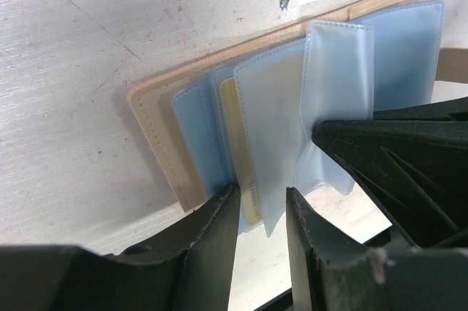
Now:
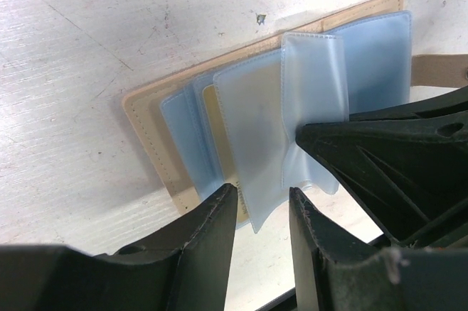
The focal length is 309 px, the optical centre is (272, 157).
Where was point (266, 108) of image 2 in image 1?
[284, 104]
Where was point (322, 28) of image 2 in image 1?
[349, 16]
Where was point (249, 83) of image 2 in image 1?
[268, 76]
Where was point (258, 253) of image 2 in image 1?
[263, 253]
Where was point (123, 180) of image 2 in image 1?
[125, 182]
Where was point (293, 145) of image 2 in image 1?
[309, 143]
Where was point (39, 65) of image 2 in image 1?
[29, 51]
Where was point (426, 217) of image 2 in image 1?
[456, 226]
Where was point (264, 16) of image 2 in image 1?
[287, 0]
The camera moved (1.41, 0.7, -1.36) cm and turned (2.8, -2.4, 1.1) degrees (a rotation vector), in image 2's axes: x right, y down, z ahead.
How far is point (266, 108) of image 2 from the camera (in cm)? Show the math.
Match in image 1: (284, 104)
Lens distortion: small
Corrected for the turn = (284, 104) rotated by (-2.8, 2.4, -1.1) degrees = (296, 119)
Parallax in x = 296 − 266 = 30 px
Pixels from centre = 296 − 272 = 24 px
Depth = (focal length × move right − pixels from centre × move ahead) / parallax = (309 × 1.41 − 24 × (-1.36)) / 30 = (435.69 − (-32.64)) / 30 = 468.33 / 30 = 15.6 cm
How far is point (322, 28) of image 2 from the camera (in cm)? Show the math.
Match in image 1: (349, 16)
Lens distortion: small
Corrected for the turn = (349, 16) rotated by (-2.8, 2.4, -1.1) degrees = (359, 31)
Parallax in x = 359 − 322 = 37 px
Pixels from centre = 359 − 272 = 87 px
Depth = (focal length × move right − pixels from centre × move ahead) / parallax = (309 × 1.41 − 87 × (-1.36)) / 37 = (435.69 − (-118.32)) / 37 = 554.01 / 37 = 15.0 cm
